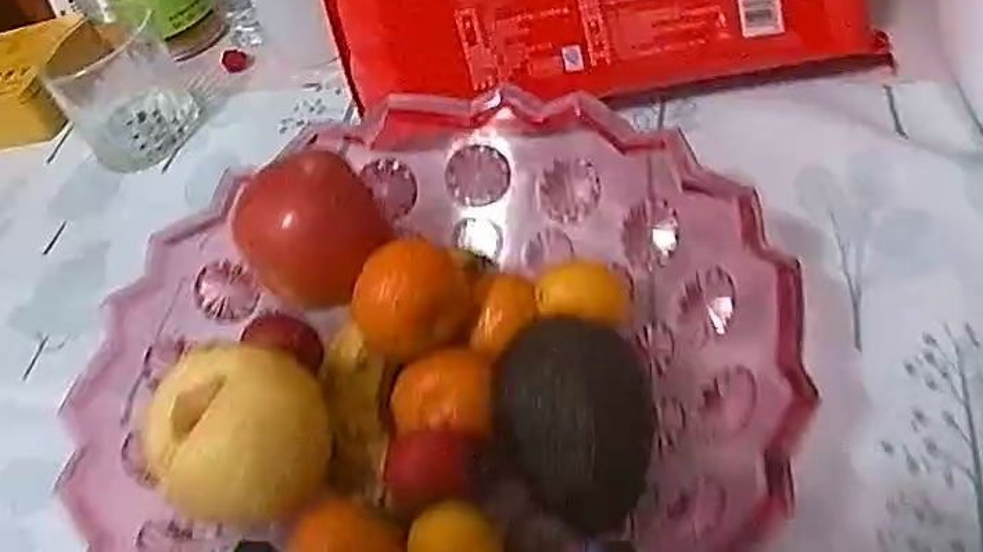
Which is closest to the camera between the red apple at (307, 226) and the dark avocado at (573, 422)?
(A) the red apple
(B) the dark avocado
(B) the dark avocado
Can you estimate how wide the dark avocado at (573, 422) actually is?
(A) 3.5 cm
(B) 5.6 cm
(B) 5.6 cm
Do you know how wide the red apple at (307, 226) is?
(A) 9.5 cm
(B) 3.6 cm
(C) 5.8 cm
(C) 5.8 cm
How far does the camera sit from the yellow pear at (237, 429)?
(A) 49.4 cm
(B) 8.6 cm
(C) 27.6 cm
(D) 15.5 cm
(C) 27.6 cm
